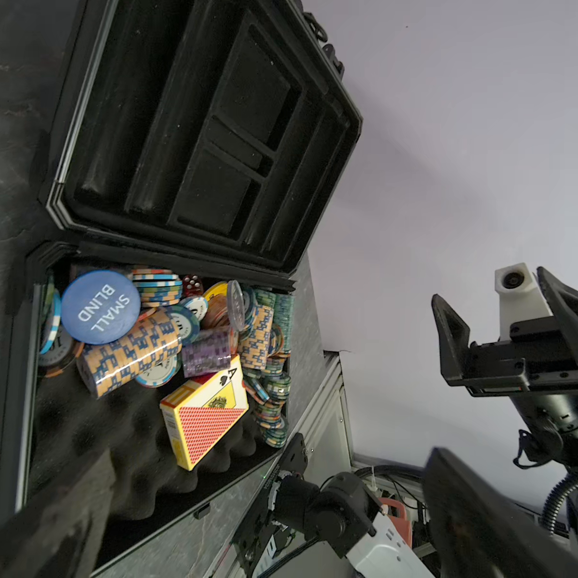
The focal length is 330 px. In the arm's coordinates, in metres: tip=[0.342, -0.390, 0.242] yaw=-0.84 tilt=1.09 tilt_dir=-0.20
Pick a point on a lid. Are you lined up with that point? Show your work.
Lid: pixel (209, 121)
Spot straight below the gripper: (9, 393)
Gap right in the image ≈ 0.115 m
Gap up in the image ≈ 0.198 m
Image right, in the arm's axes = (cos(yaw), sin(yaw)) = (cos(-0.84), sin(-0.84)) = (0.667, -0.745)
Image up, in the arm's axes = (-sin(yaw), cos(yaw)) = (0.745, 0.667)
Move = gap right × image right + gap up × image up = 0.115 × (0.667, -0.745) + 0.198 × (0.745, 0.667) = (0.224, 0.046) m
Target = tip + move = (0.342, -0.390) + (0.224, 0.046) = (0.566, -0.344) m
Distance to move = √(0.224² + 0.046²) = 0.229 m
Lined up (within 0.02 m)? 0.229 ≥ 0.02, so no
